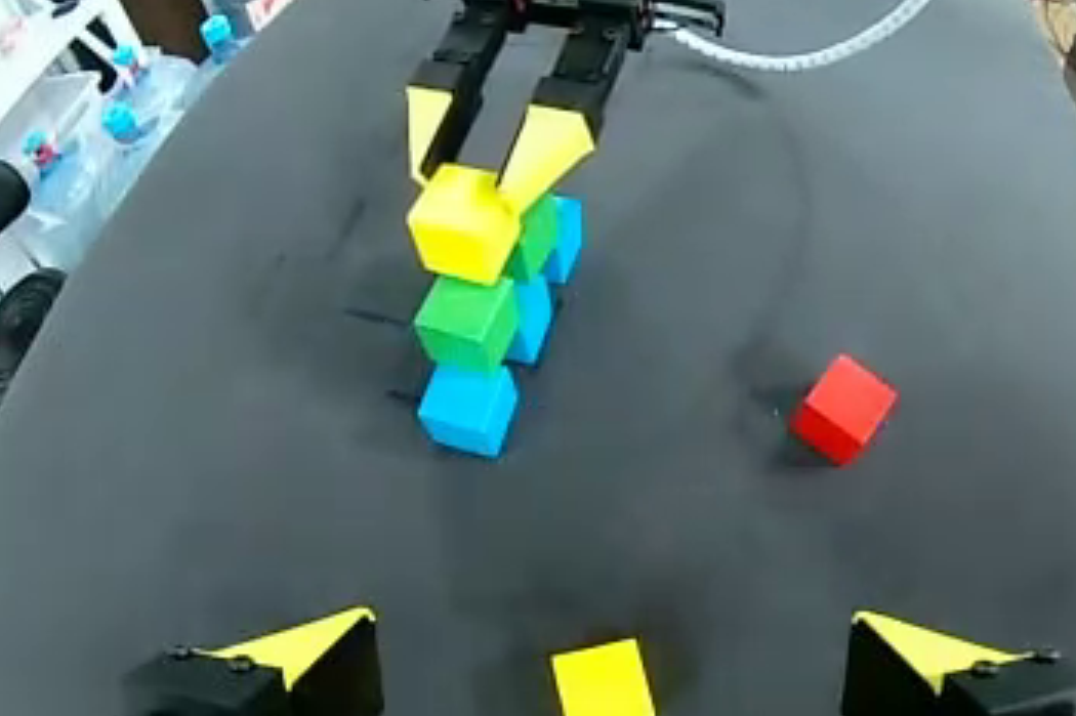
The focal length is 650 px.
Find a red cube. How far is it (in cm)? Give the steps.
Position in the image: (850, 401)
Endpoints: (815, 450), (871, 372)
Apparent size = √((871 − 815)² + (450 − 372)²) = 96 px
True size ≈ 4.1 cm
Distance = focal length × true size / apparent size = 650 × 4.1 / 96 = 27.8 cm
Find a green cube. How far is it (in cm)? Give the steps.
Position in the image: (468, 324)
Endpoints: (467, 281), (467, 367)
Apparent size = 367 − 281 = 86 px
True size ≈ 3.3 cm
Distance = focal length × true size / apparent size = 650 × 3.3 / 86 = 24.9 cm
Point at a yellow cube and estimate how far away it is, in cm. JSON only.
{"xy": [597, 680], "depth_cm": 20.9}
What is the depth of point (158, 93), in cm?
100.7
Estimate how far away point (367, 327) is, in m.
0.308
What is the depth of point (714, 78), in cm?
38.9
